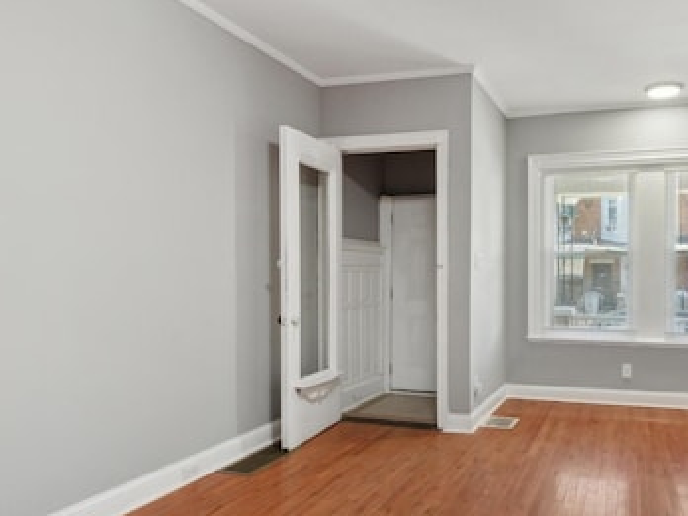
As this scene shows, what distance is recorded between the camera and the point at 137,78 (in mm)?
3198

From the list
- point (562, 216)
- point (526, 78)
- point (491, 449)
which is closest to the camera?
point (491, 449)

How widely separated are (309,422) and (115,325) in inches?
63.1

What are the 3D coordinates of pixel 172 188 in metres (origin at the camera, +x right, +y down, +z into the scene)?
(-0.90, -0.37, 3.37)

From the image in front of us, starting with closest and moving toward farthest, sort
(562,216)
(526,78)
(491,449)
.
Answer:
(491,449) < (526,78) < (562,216)

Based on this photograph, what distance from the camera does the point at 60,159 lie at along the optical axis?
2.81 m

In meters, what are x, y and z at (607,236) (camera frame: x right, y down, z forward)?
(2.45, -0.21, 4.82)

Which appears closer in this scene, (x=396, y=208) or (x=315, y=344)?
(x=315, y=344)

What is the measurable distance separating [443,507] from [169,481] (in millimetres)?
1506

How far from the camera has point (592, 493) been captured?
2.77m

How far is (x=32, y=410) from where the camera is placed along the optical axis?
2.65 m

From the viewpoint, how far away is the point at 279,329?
13.5 ft

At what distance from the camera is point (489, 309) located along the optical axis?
15.1 feet

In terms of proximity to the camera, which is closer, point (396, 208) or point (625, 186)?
point (625, 186)

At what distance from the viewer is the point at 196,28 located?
3570 millimetres

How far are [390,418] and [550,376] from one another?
159 cm

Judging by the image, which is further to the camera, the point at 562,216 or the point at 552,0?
the point at 562,216

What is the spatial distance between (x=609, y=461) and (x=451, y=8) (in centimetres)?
295

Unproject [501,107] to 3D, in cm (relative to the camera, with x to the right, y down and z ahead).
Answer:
(145, -137, 499)

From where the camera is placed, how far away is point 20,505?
258cm

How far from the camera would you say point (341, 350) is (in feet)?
15.3

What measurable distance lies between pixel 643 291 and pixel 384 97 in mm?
2804

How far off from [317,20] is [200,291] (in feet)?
5.91
